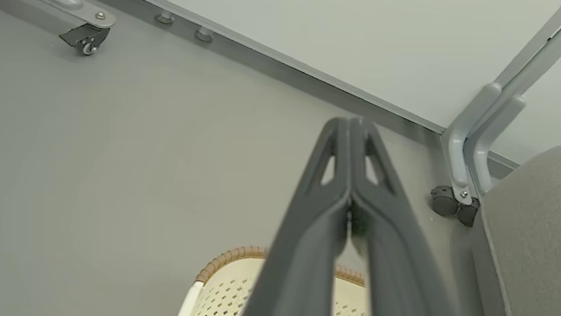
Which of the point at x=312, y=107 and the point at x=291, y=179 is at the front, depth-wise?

point at x=291, y=179

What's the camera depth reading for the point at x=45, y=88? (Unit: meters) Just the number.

0.689

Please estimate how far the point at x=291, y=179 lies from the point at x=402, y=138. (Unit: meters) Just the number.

0.346

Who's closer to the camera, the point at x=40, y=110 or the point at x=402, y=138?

point at x=40, y=110

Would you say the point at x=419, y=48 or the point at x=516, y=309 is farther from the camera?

point at x=419, y=48

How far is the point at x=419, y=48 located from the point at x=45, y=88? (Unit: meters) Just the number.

0.659

